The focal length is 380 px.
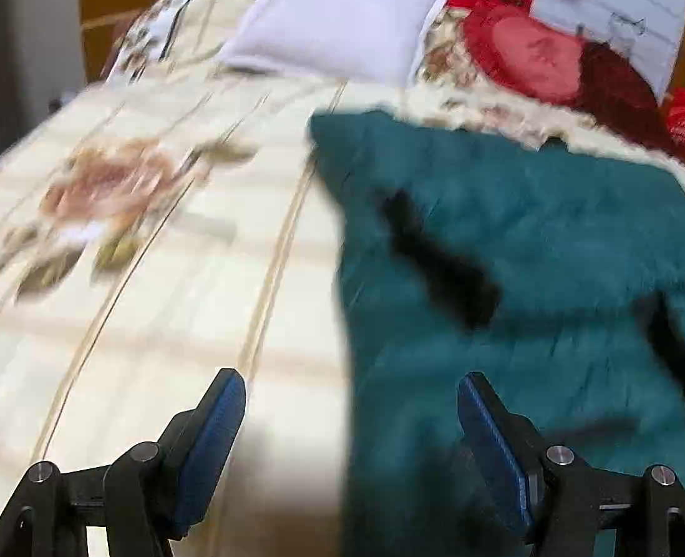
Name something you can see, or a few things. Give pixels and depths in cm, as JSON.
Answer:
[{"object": "cream floral cover", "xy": [118, 277], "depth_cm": 24.3}, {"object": "red heart cushion", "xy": [530, 52], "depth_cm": 86.3}, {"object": "dark green quilted puffer jacket", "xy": [543, 265], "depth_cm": 20.1}, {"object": "white pillow", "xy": [337, 27], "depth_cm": 64.4}]

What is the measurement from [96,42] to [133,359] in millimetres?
1456

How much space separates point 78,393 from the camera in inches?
6.88

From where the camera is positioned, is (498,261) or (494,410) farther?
(498,261)

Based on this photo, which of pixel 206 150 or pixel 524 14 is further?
pixel 524 14

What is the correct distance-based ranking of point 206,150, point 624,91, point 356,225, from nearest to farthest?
1. point 356,225
2. point 206,150
3. point 624,91

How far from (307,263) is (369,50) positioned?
0.592m

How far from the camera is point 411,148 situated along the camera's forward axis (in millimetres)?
289

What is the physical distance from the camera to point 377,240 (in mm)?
242

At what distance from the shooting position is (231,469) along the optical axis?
0.160 meters

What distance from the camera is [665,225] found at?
0.809ft

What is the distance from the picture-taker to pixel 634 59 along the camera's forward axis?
0.884m

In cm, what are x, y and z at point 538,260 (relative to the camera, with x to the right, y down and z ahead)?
(11.2, -1.1, 20.2)

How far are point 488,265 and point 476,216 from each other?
1.63 inches

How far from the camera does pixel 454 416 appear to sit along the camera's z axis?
0.163 metres

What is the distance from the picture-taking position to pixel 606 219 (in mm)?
235

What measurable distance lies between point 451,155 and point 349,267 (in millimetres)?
133

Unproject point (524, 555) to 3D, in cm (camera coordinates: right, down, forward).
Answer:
(7.7, 11.7, 11.8)
